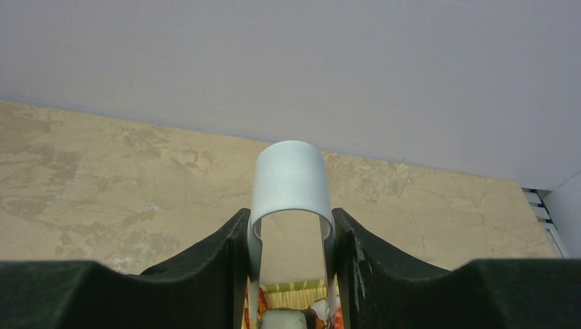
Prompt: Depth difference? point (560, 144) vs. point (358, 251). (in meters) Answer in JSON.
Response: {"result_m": 0.336}

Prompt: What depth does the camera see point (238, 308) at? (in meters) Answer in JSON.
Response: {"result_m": 0.105}

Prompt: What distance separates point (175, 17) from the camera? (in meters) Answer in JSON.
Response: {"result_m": 0.331}

